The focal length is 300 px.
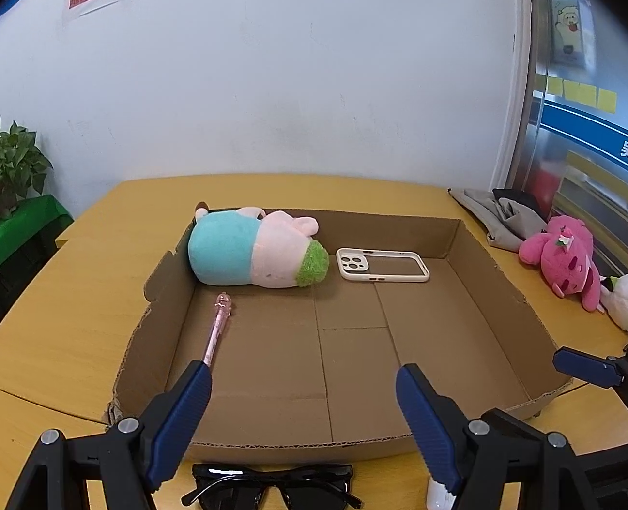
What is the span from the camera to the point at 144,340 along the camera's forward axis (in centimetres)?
23.8

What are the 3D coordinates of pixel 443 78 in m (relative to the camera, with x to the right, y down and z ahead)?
(0.409, -0.568, 0.756)

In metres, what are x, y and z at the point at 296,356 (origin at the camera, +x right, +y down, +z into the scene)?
(-0.020, 0.112, 0.317)

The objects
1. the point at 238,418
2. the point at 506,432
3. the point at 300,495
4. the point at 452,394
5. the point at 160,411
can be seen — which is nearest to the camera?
the point at 160,411

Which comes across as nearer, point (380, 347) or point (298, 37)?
point (380, 347)

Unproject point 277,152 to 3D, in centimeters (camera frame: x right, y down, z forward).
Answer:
(-10.9, -31.4, 86.7)

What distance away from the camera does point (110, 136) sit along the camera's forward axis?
750 millimetres

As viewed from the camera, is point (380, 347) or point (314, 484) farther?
point (380, 347)

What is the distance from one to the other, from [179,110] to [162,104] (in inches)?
2.46

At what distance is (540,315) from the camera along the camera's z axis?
41.7cm

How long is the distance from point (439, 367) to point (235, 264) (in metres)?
0.282

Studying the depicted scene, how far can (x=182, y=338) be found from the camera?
31.9 centimetres

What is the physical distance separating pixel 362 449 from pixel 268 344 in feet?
0.580

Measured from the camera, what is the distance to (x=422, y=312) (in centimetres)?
39.8

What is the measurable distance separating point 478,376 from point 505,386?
0.042 metres

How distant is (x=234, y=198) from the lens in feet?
2.325

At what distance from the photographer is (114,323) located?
1.086 feet

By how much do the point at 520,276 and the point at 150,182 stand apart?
1031 mm

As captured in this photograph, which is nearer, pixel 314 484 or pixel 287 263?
pixel 314 484

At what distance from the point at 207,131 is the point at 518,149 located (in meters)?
1.073

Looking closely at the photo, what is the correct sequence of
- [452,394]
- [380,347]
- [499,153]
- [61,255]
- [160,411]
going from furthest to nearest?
[499,153] → [61,255] → [380,347] → [452,394] → [160,411]

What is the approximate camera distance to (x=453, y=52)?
70.4cm

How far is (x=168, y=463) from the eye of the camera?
6.0cm
